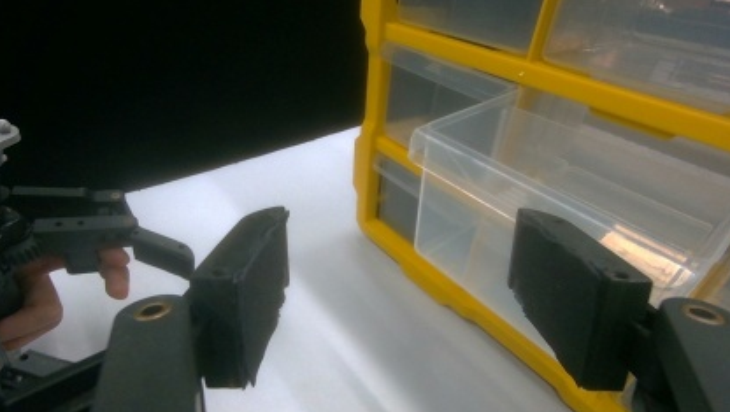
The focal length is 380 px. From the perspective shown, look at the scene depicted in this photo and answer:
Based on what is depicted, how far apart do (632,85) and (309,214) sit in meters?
0.327

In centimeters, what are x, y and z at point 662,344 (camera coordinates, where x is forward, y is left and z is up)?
(6.1, -4.8, -2.3)

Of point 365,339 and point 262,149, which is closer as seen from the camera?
point 365,339

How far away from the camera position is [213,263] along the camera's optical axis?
0.236 feet

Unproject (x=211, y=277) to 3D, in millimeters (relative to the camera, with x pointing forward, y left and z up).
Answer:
(67, 27, -13)

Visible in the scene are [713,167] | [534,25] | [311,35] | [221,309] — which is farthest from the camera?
[311,35]

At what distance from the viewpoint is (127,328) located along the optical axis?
6.0 centimetres

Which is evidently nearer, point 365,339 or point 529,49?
point 529,49

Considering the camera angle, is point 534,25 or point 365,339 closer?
point 534,25

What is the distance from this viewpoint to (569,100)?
0.212 metres

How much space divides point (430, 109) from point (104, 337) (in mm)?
316

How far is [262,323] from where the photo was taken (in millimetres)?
79

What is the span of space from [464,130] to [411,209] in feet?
0.527

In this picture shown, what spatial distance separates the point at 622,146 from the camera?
0.642 feet

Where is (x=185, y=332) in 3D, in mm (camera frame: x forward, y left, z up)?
(60, 29, -20)

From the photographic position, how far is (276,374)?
0.284 metres

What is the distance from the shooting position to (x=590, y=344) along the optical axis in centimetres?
7.2

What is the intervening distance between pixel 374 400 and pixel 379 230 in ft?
0.546

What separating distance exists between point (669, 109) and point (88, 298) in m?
0.431

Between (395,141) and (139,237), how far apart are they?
8.28 inches

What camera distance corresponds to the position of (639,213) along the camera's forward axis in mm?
192

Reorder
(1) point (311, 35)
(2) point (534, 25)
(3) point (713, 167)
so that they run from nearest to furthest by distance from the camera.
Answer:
(3) point (713, 167), (2) point (534, 25), (1) point (311, 35)

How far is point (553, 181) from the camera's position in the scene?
0.216m
